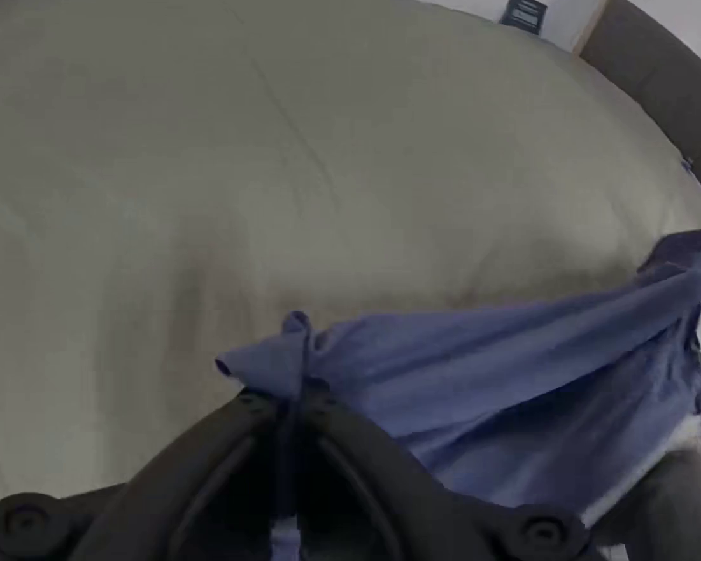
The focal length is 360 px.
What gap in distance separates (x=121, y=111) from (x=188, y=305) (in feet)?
0.822

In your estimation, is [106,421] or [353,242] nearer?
[106,421]

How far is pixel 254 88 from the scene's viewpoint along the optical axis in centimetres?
38.4

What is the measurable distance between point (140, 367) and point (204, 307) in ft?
0.210

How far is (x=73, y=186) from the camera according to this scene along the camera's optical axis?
9.94 inches

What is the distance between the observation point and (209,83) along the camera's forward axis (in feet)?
1.208

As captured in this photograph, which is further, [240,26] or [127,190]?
[240,26]

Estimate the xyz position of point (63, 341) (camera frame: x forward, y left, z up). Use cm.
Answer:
(20.0, 19.9, -5.1)

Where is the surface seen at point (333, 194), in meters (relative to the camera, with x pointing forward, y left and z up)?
(0.333, 0.015, 0.080)

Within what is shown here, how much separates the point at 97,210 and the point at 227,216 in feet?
0.382

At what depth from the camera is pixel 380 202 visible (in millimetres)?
345

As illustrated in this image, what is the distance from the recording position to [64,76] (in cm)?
31.1

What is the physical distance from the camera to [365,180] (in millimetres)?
353

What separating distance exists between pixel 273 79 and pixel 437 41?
43.8 centimetres

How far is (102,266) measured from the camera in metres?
0.233

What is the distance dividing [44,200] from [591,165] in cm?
78.3

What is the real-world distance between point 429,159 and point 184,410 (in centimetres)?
35.6

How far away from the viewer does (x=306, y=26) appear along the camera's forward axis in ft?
1.706

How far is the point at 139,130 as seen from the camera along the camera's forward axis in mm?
303

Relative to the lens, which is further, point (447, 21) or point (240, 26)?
point (447, 21)

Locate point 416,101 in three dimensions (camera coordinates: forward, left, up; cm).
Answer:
(46.3, -10.0, 24.6)

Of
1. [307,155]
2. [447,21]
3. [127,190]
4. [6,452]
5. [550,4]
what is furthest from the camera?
[550,4]

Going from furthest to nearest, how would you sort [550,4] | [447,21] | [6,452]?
[550,4] → [447,21] → [6,452]
